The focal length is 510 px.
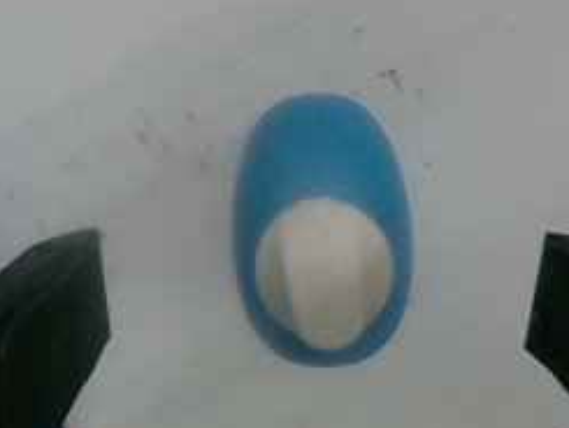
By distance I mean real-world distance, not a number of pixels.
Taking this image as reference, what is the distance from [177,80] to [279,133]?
18.0 cm

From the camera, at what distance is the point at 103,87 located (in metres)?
0.309

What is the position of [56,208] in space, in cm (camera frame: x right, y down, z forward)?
(-14.5, -0.4, 31.5)

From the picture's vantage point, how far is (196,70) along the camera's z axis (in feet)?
1.004

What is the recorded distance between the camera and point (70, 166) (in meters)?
0.313

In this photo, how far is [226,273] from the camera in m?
0.311

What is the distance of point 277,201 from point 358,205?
23 mm

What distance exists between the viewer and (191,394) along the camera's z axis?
0.316m

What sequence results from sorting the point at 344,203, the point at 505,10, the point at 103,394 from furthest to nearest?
the point at 103,394
the point at 505,10
the point at 344,203

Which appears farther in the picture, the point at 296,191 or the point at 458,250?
the point at 458,250

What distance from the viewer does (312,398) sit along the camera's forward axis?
1.026ft

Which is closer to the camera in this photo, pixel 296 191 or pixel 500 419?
pixel 296 191

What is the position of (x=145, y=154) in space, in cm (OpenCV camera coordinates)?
(-8.7, -3.7, 31.0)

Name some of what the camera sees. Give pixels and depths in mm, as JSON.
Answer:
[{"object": "round white cap", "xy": [323, 273], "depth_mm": 111}, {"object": "bottle", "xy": [321, 173], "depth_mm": 136}]

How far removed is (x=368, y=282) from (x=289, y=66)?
0.713ft

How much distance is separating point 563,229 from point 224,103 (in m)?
0.214

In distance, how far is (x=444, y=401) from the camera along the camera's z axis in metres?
0.309

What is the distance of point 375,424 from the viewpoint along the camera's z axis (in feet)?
1.023
